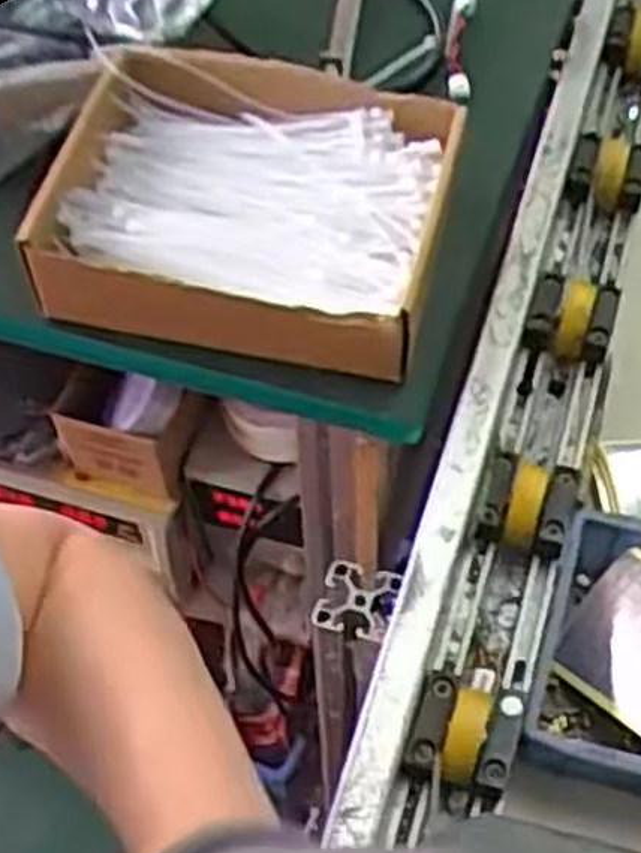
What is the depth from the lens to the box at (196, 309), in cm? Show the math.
Edge pixels: (42, 178), (434, 255)
Physical size across the view ≈ 23.0 cm
Size in pixels = √((434 - 42)² + (255 - 178)²) = 399 px
Focal length ≈ 1100 px
Depth = focal length × physical size / size in pixels = 1100 × 23.0 / 399 = 63.4 cm
